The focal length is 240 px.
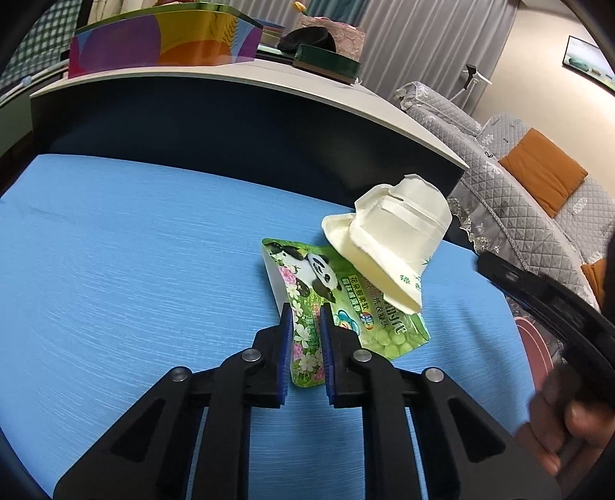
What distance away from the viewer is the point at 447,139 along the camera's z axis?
2.894 ft

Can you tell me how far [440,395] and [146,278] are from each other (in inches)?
6.36

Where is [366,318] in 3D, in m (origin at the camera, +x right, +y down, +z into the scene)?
(0.039, 0.045, 0.150)

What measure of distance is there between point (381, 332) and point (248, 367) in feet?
0.348

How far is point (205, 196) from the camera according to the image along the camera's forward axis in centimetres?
18.6

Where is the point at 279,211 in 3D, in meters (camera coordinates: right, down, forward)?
(-0.025, -0.034, 0.202)

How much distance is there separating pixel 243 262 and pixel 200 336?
0.060 m

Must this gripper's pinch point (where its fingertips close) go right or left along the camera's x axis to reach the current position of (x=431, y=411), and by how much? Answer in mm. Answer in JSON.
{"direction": "right", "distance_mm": 37}

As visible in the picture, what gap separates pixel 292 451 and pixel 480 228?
85.4 cm

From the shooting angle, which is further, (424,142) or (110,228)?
(424,142)

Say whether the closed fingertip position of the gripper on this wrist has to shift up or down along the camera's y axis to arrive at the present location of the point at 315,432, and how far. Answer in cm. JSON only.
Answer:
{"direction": "down", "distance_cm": 6.2}

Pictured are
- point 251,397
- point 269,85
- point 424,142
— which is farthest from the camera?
point 424,142

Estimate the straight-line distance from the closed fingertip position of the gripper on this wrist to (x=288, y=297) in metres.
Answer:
0.014

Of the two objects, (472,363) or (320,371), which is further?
(472,363)

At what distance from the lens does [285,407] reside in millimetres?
104

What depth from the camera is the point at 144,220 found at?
15.0cm

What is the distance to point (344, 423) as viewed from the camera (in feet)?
0.346

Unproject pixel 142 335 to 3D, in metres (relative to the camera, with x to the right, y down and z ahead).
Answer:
(-0.092, 0.047, 0.101)

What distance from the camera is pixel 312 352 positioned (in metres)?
0.118

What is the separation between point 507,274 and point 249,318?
16.7cm

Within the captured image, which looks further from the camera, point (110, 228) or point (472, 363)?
point (472, 363)

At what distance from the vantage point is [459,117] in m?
1.253

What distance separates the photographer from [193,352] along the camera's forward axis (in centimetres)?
10.8

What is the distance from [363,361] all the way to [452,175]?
22.7 centimetres

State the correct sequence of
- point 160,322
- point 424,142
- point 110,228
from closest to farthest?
1. point 160,322
2. point 110,228
3. point 424,142

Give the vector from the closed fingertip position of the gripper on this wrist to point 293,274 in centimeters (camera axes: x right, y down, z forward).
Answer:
(-0.8, -2.1, 0.6)

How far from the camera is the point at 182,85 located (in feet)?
0.473
